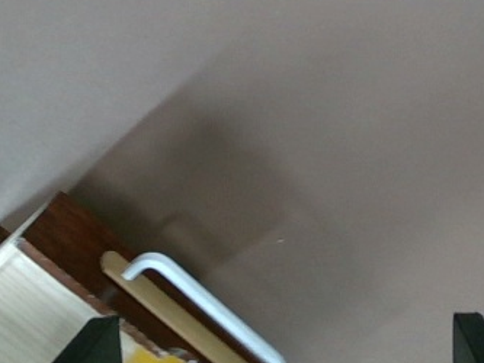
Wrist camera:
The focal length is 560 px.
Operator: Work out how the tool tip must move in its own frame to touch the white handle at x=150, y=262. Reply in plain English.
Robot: Using the gripper's own axes, the move from the fingertips to the white handle at x=150, y=262 is 4.9 inches left, 3.3 inches down and 10.7 inches forward.
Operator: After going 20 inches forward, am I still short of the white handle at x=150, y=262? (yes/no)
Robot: No
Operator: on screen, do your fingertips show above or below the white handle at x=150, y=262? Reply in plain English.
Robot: The fingertips appear below the white handle at x=150, y=262 in the 2D image.
